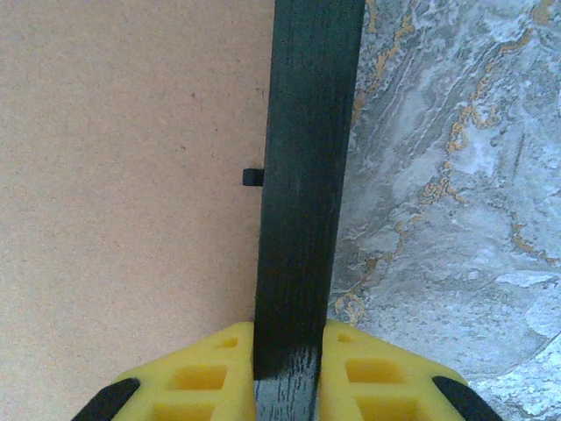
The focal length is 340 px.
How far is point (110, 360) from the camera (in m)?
0.130
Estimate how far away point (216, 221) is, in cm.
11.0
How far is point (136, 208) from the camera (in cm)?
11.3
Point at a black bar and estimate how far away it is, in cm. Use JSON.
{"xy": [316, 35], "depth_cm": 7.2}
